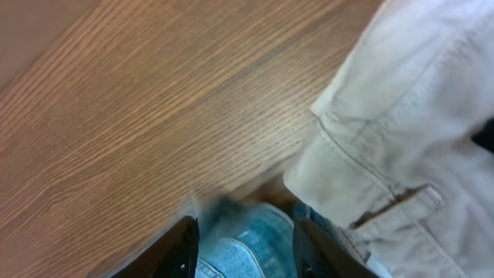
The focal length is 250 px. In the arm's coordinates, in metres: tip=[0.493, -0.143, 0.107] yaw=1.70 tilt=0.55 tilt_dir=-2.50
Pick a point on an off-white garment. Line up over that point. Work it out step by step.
Off-white garment: pixel (391, 172)
Going straight down, the gripper lands at: (285, 187)
Error right in the image ≈ 0.063 m
Error up in the image ≈ 0.019 m
Image right, in the arm's axes = (cos(yaw), sin(yaw)) = (cos(1.70), sin(1.70)) = (-0.129, 0.992)
Image up, in the arm's axes = (-sin(yaw), cos(yaw)) = (-0.992, -0.129)
Move = error right × image right + error up × image up = 0.063 × (-0.129, 0.992) + 0.019 × (-0.992, -0.129) = (-0.027, 0.060) m
New position = tip + move = (0.493, -0.143) + (-0.027, 0.060) = (0.466, -0.083) m
Distance to move = √((-0.027)² + 0.060²) = 0.066 m
Lined up before moving (within 0.02 m)? 0.066 ≥ 0.02, so no
